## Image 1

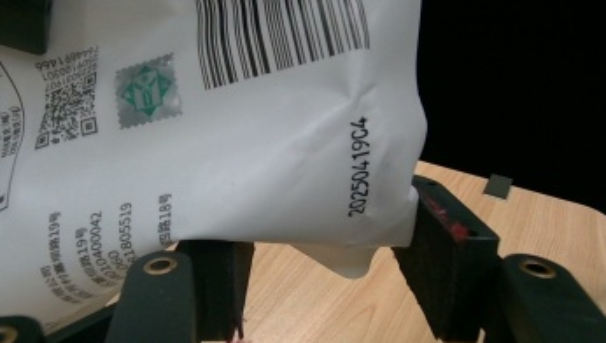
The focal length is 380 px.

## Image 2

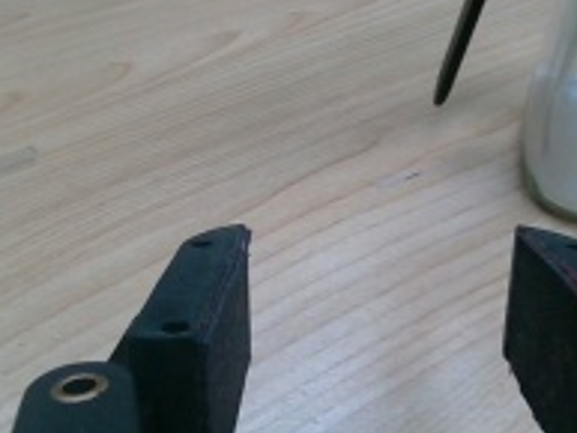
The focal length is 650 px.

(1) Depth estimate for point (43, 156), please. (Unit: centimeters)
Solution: It's roughly 21.4 cm from the lens.
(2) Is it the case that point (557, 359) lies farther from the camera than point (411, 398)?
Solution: No
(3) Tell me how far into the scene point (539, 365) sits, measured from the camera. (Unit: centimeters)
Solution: The camera is 9.0 cm from point (539, 365).
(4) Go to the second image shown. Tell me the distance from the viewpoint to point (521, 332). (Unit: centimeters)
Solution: That's 9.6 cm.
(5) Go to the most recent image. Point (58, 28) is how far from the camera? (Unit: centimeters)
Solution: It's about 28.0 cm away.
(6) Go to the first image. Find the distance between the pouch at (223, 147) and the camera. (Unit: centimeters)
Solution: It's roughly 8.1 cm from the lens.
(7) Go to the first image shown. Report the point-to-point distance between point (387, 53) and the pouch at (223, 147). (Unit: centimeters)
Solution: ~3.9 cm
